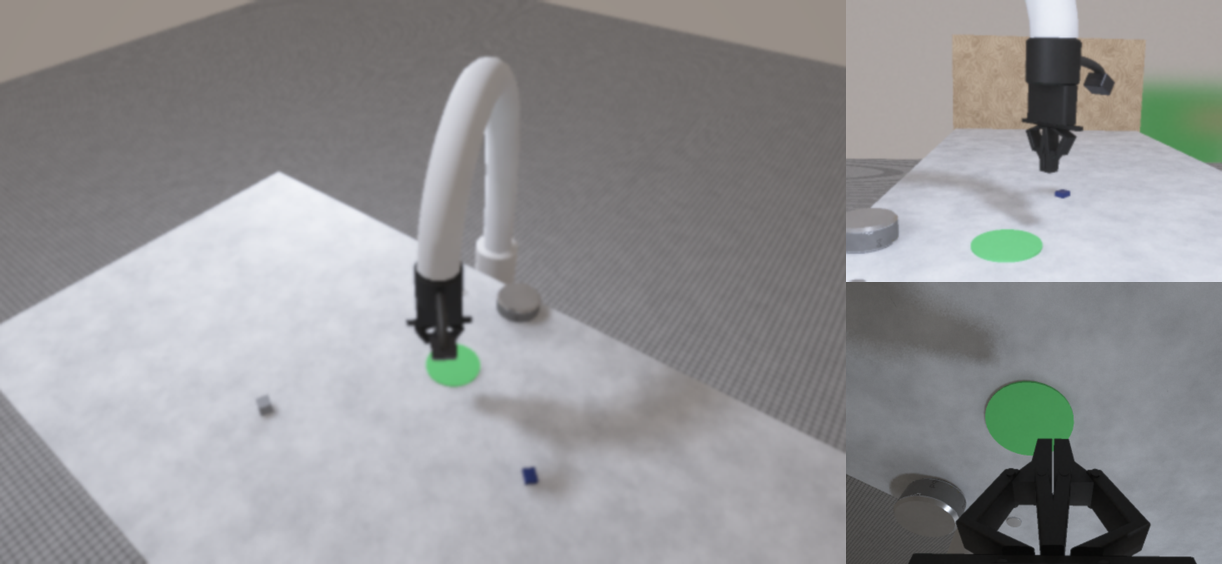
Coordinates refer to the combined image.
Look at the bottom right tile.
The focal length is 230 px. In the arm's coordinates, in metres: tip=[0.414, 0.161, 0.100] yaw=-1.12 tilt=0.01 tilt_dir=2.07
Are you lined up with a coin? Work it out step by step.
Coin: at (1013, 521)
Where the gripper would land: (1054, 380)
Error right in the image ≈ -0.060 m
Error up in the image ≈ -0.237 m
Image right, in the arm's axes = (cos(yaw), sin(yaw)) = (cos(-1.12), sin(-1.12)) = (0.436, -0.900)
Image up, in the arm's axes = (-sin(yaw), cos(yaw)) = (0.900, 0.436)
Move = error right × image right + error up × image up = -0.060 × (0.436, -0.900) + (-0.237) × (0.900, 0.436) = (-0.239, -0.049) m
Target = tip + move = (0.414, 0.161) + (-0.239, -0.049) = (0.175, 0.112) m
Length of the move = √((-0.239)² + (-0.049)²) = 0.244 m
Lined up (within 0.02 m)? 0.244 ≥ 0.02, so no
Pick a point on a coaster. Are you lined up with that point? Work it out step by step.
Coaster: at (1028, 415)
Where the gripper would land: (1054, 380)
Error right in the image ≈ -0.029 m
Error up in the image ≈ -0.041 m
Image right, in the arm's axes = (cos(yaw), sin(yaw)) = (cos(-1.12), sin(-1.12)) = (0.436, -0.900)
Image up, in the arm's axes = (-sin(yaw), cos(yaw)) = (0.900, 0.436)
Move = error right × image right + error up × image up = -0.029 × (0.436, -0.900) + (-0.041) × (0.900, 0.436) = (-0.050, 0.008) m
Target = tip + move = (0.414, 0.161) + (-0.050, 0.008) = (0.364, 0.169) m
Length of the move = √((-0.050)² + 0.008²) = 0.051 m
Lined up (within 0.02 m)? 0.051 ≥ 0.02, so no
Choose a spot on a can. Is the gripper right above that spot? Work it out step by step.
Can: at (929, 507)
Where the gripper would land: (1054, 380)
Error right in the image ≈ -0.154 m
Error up in the image ≈ -0.159 m
Image right, in the arm's axes = (cos(yaw), sin(yaw)) = (cos(-1.12), sin(-1.12)) = (0.436, -0.900)
Image up, in the arm's axes = (-sin(yaw), cos(yaw)) = (0.900, 0.436)
Move = error right × image right + error up × image up = -0.154 × (0.436, -0.900) + (-0.159) × (0.900, 0.436) = (-0.210, 0.069) m
Target = tip + move = (0.414, 0.161) + (-0.210, 0.069) = (0.204, 0.230) m
Length of the move = √((-0.210)² + 0.069²) = 0.221 m
Lined up (within 0.02 m)? 0.221 ≥ 0.02, so no
